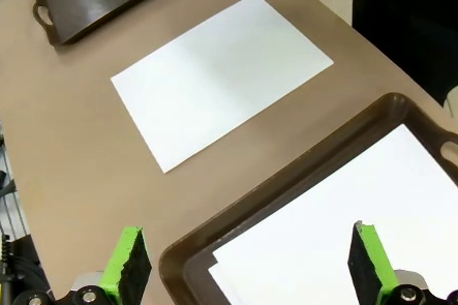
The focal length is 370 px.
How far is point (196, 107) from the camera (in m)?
0.544
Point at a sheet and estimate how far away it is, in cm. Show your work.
Position in the image: (186, 94)
Edge pixels: (137, 126), (293, 27)
Size in the image = sqrt((293 - 137)**2 + (126 - 27)**2) = 185 px
True size ~ 29.3 cm
Distance from the camera = focal length * true size / size in the image = 370 * 29.3 / 185 = 58.6 cm
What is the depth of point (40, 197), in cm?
50.7
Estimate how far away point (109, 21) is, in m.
0.669
